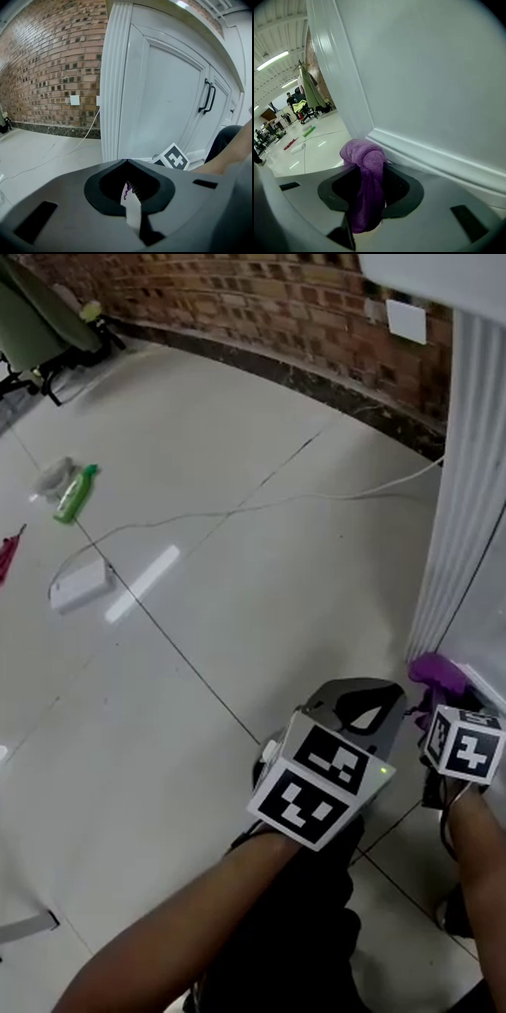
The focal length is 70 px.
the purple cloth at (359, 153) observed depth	9.5 cm
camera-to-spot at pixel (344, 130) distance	64.7 cm
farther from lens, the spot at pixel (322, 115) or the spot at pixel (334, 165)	The spot at pixel (322, 115)
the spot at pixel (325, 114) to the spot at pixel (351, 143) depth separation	139.8 cm
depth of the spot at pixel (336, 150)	43.7 cm
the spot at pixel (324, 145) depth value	50.7 cm
